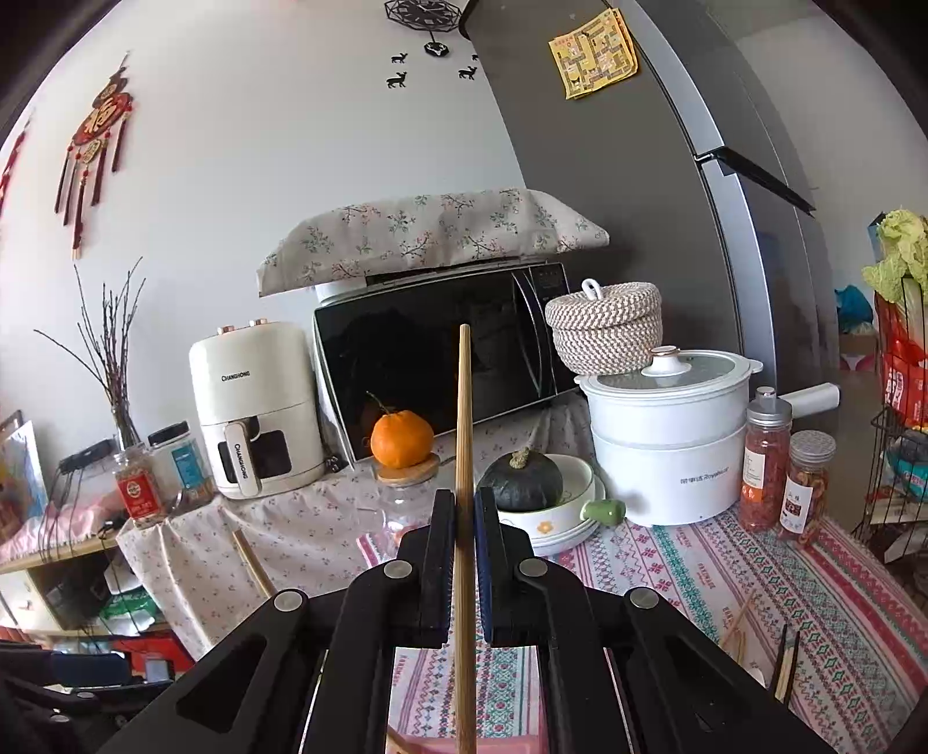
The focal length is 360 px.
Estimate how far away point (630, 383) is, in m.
0.399
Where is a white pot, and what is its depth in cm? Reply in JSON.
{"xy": [674, 485], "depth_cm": 34.2}
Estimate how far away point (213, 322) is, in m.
0.673
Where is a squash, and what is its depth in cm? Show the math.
Location: (401, 438)
Endpoints: (372, 431), (432, 444)
Span in the image = sqrt((432 - 372)^2 + (444 - 431)^2) = 61 px
Real span: about 7.7 cm
Depth = focal length * real span / span in the image = 360 * 7.7 / 61 = 45.4 cm
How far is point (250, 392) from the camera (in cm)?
50.4
